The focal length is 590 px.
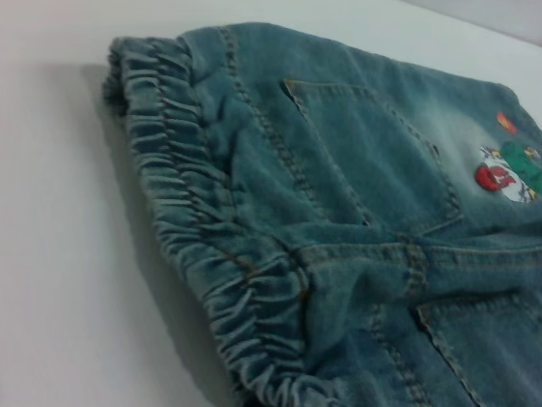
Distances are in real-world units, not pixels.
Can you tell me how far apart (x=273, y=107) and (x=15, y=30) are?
0.135 m

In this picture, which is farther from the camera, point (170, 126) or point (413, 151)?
point (413, 151)

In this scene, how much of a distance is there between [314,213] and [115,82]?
0.115 meters

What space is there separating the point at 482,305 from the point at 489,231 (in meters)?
0.081

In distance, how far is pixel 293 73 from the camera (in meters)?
0.364

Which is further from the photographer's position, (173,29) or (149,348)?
(173,29)

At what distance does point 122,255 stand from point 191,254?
27 mm

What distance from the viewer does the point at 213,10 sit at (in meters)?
0.390

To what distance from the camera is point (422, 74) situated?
1.638 ft

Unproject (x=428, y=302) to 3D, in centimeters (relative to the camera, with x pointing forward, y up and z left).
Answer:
(31.1, -5.2, -8.3)

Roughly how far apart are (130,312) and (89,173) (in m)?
0.065

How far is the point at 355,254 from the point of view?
26.3cm

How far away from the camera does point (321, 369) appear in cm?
24.2

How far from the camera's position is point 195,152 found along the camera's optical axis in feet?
0.900

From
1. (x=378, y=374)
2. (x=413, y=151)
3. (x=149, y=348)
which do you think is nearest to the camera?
(x=149, y=348)

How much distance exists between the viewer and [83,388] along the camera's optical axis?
0.641 feet

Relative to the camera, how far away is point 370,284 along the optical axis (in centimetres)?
26.7

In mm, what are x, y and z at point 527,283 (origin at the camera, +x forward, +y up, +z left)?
(316, -43, -136)

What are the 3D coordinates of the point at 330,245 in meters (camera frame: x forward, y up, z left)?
(0.261, -0.018, -0.027)

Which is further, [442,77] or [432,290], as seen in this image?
[442,77]

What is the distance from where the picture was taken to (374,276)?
0.266 m

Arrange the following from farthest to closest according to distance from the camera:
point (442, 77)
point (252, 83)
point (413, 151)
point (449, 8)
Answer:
point (449, 8), point (442, 77), point (413, 151), point (252, 83)

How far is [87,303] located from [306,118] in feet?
0.592
